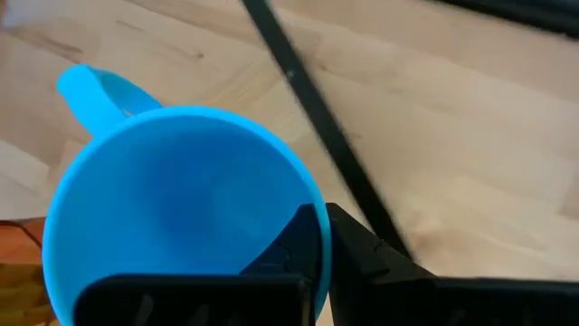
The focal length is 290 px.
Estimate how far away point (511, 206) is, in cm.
26.1
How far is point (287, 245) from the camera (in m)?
0.071
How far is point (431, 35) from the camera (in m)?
0.274
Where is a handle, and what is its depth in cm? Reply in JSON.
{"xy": [99, 109], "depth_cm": 9.8}
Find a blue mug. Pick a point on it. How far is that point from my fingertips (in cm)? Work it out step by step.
Where the fingertips would meet: at (319, 217), depth ≈ 11.0 cm
Blue mug: at (185, 186), depth ≈ 13.1 cm
Forward = object depth − fingertip depth = 13.1 − 11.0 = 2.1 cm
Right of the fingertips ≈ -5.8 cm
Down from the fingertips ≈ -1.0 cm
Distance = √(forward² + right² + down²) = √(2.1² + (-5.8)² + (-1.0)²) = 6.2 cm
